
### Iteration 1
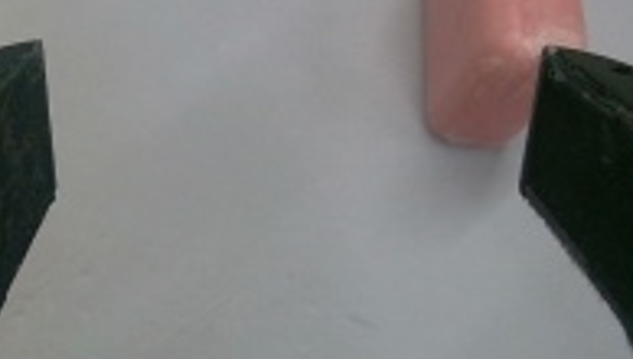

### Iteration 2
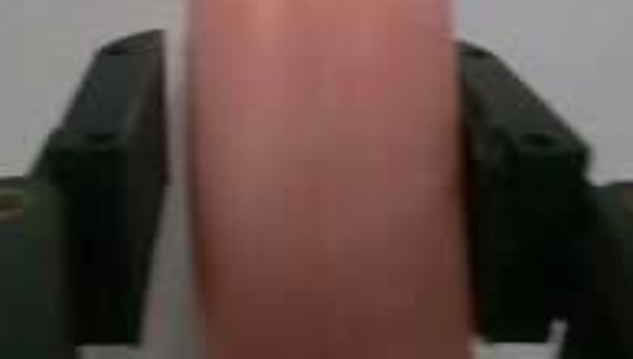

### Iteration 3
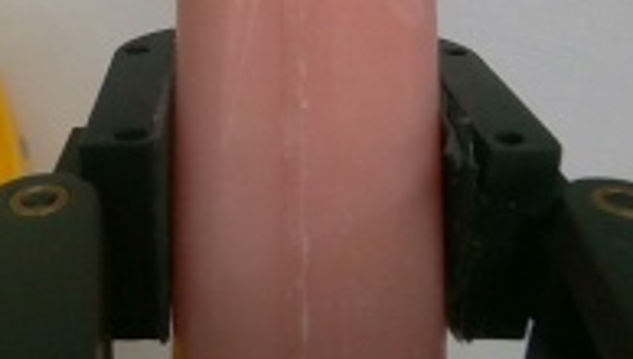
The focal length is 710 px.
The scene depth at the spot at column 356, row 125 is 8.2 centimeters.
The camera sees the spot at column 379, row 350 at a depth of 8.1 centimeters.
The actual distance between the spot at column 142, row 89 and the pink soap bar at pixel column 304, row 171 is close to 2.6 centimeters.
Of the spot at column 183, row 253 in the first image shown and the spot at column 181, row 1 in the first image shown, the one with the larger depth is the spot at column 181, row 1 in the first image shown.
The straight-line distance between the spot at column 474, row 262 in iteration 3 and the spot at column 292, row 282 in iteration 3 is 2.1 centimeters.
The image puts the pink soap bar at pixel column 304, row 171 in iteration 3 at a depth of 8.0 centimeters.
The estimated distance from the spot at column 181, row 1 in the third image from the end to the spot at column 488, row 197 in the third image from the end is 11.8 centimeters.
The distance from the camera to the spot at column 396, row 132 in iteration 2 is 8.1 centimeters.
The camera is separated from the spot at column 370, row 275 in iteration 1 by 21.0 centimeters.
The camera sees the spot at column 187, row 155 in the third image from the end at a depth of 21.1 centimeters.
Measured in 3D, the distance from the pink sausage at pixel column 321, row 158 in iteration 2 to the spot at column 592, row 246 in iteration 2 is 3.0 centimeters.
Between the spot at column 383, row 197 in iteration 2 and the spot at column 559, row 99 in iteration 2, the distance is 7.1 centimeters.
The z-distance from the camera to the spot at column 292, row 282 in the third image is 8.0 centimeters.
